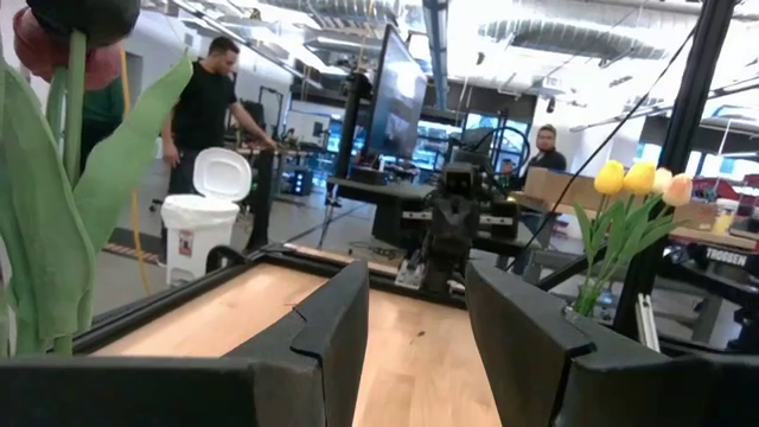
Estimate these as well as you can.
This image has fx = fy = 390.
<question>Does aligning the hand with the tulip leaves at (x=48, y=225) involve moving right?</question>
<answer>No.</answer>
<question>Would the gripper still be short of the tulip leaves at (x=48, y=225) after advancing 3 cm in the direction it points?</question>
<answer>No.</answer>
